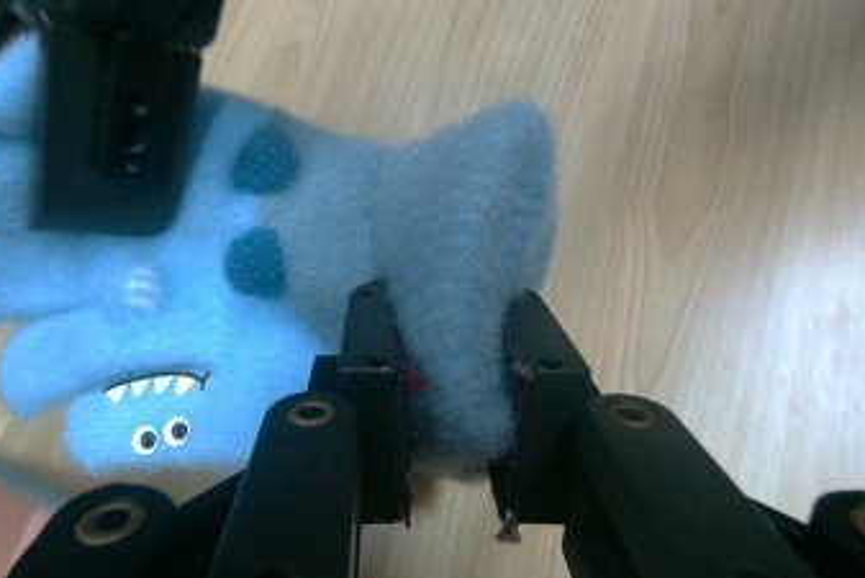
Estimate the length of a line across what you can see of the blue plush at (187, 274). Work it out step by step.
True size ≈ 7.9 cm
Endpoints: (163, 465), (211, 90)
Size in the image = √((211 − 163)² + (465 − 90)²) = 378 px
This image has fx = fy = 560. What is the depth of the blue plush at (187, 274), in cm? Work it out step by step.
Depth = focal length × true size ÷ size in the image = 560 × 7.9 ÷ 378 = 11.7 cm
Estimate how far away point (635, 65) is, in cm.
25.8
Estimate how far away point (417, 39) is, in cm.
30.4
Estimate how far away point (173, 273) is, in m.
0.115
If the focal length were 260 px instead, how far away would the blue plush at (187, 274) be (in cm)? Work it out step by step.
Depth = focal length × true size ÷ size in the image = 260 × 7.9 ÷ 378 = 5.4 cm
